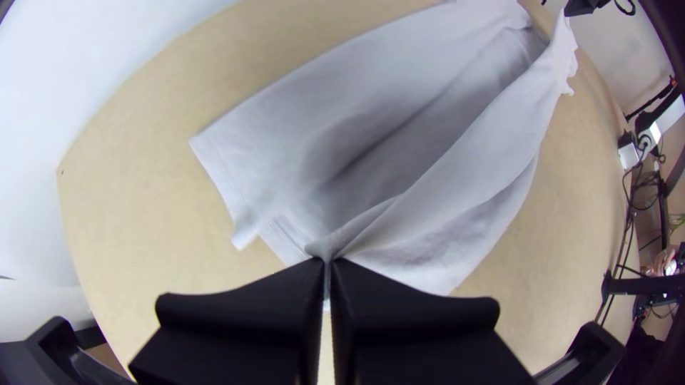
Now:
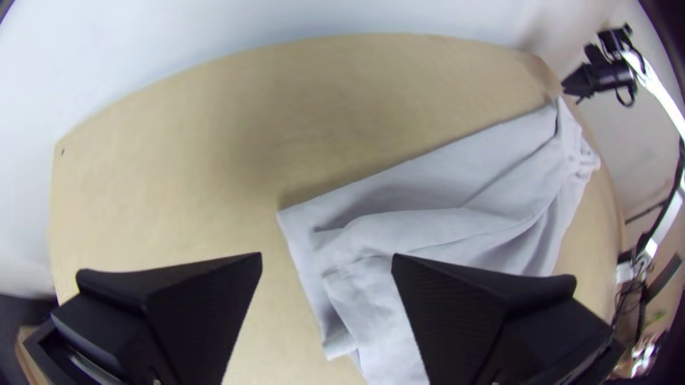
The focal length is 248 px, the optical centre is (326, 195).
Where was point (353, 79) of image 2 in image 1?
[249, 30]
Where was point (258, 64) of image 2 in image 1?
[178, 50]
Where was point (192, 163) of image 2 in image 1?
[143, 134]
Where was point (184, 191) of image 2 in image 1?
[140, 154]
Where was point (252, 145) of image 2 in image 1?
[178, 106]
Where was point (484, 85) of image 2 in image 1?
out of view
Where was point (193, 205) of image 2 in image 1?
[146, 160]
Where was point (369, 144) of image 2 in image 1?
[261, 71]
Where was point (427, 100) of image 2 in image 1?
[319, 20]
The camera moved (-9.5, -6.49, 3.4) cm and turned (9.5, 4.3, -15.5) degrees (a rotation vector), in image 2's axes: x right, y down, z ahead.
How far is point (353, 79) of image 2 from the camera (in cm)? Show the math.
Match in image 1: (249, 30)
Lens distortion: too large to triangulate
Depth by eye ≈ 25.0 cm
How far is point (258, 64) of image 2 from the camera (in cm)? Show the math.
Match in image 1: (178, 50)
Lens distortion: too large to triangulate
Depth by eye ≈ 23.8 cm
